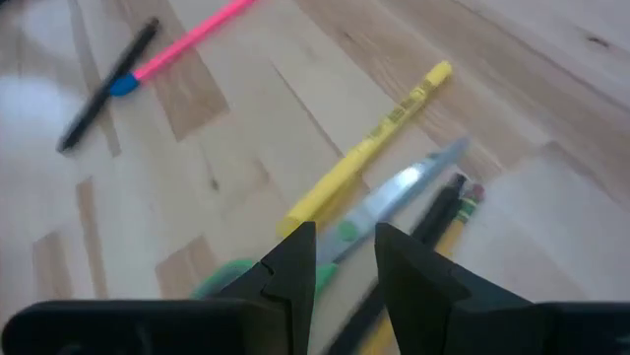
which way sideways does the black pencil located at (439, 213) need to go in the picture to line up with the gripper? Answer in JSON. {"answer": "left"}
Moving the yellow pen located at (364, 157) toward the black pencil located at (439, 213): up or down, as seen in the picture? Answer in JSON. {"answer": "down"}
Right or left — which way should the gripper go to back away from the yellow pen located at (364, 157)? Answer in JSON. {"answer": "left"}
